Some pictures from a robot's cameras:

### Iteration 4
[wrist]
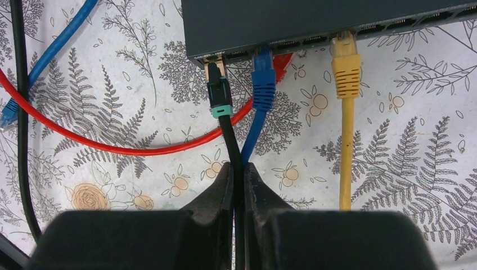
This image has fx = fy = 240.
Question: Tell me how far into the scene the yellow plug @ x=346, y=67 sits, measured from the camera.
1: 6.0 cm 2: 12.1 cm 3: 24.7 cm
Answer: 2: 12.1 cm

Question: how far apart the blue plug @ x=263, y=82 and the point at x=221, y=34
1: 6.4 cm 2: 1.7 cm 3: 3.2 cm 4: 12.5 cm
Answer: 3: 3.2 cm

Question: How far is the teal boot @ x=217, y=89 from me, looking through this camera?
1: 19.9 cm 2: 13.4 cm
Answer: 2: 13.4 cm

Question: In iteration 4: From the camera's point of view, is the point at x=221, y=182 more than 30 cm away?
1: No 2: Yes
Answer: 1: No

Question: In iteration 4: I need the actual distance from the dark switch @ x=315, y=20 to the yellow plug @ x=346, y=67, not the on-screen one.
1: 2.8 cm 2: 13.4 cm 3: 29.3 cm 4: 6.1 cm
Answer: 1: 2.8 cm


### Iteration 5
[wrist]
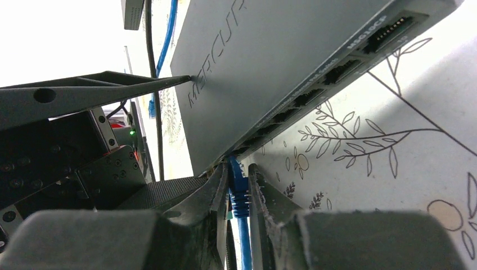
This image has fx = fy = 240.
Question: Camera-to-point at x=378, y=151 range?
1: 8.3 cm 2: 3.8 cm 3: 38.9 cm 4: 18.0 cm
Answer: 1: 8.3 cm


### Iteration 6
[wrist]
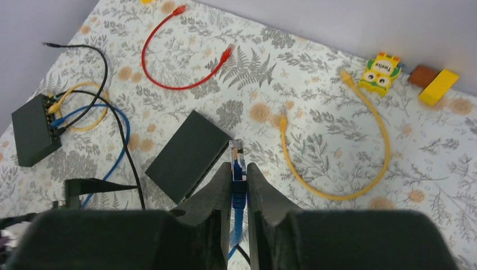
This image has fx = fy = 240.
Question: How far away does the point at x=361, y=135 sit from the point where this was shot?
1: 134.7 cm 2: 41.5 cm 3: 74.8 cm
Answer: 2: 41.5 cm

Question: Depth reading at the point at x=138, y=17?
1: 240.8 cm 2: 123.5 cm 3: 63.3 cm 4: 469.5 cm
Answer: 3: 63.3 cm

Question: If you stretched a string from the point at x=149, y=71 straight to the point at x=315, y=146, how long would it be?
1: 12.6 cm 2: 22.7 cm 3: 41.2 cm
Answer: 3: 41.2 cm


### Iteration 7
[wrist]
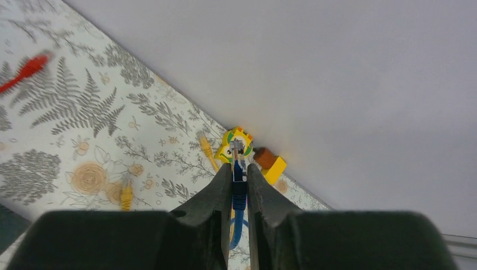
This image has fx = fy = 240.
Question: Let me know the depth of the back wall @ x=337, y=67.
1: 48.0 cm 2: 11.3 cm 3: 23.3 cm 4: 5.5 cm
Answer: 3: 23.3 cm

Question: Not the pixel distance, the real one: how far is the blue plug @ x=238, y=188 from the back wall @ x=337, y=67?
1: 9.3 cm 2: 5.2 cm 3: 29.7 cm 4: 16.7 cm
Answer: 4: 16.7 cm

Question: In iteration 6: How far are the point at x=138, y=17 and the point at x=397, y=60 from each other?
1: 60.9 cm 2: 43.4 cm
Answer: 1: 60.9 cm


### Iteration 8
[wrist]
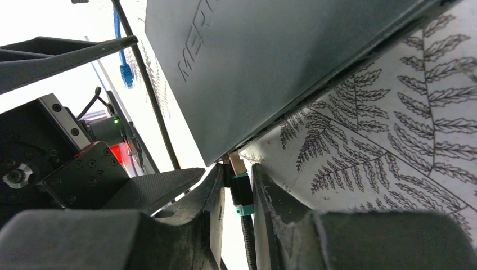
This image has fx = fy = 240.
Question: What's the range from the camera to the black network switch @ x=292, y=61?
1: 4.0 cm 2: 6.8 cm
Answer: 2: 6.8 cm

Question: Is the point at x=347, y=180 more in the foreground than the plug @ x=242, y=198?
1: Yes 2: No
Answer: 1: Yes

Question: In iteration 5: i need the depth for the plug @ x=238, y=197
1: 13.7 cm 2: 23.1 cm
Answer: 1: 13.7 cm

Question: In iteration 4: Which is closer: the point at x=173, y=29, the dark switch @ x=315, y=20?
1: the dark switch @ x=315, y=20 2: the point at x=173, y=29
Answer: 1: the dark switch @ x=315, y=20

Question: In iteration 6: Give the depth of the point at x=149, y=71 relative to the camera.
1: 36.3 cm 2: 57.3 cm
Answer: 2: 57.3 cm

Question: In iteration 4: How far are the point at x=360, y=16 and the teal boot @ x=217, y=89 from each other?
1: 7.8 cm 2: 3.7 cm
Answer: 1: 7.8 cm

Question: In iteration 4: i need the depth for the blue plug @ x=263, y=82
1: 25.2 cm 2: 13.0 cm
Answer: 2: 13.0 cm

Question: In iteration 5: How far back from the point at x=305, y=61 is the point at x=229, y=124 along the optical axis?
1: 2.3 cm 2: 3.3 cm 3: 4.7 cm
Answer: 3: 4.7 cm

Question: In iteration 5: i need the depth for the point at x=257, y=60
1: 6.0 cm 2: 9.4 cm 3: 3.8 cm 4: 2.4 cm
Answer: 2: 9.4 cm

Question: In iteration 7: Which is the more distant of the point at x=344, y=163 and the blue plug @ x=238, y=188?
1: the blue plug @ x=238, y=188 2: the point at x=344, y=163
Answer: 2: the point at x=344, y=163

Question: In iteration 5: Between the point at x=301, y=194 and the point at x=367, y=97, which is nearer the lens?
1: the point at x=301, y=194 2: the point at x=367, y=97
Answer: 2: the point at x=367, y=97

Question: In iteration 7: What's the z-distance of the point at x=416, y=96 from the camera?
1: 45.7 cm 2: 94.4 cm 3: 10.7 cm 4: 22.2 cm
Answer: 4: 22.2 cm

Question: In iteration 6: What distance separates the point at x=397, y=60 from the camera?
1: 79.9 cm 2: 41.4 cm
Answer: 2: 41.4 cm

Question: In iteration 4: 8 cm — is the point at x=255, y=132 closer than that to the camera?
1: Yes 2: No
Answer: 2: No

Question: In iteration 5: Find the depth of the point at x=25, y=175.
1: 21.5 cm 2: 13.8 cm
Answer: 2: 13.8 cm

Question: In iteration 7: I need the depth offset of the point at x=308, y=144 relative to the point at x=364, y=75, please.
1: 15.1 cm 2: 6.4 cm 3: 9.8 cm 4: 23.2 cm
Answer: 1: 15.1 cm

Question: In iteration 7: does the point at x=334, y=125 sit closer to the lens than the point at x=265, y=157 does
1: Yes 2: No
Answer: 1: Yes

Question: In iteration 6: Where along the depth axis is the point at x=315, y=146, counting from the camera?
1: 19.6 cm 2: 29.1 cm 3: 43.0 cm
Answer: 3: 43.0 cm

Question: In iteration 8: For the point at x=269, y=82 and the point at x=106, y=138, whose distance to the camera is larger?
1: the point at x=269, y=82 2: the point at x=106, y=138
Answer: 2: the point at x=106, y=138

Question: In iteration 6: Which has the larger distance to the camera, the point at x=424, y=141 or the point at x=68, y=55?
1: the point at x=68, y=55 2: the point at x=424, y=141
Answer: 1: the point at x=68, y=55

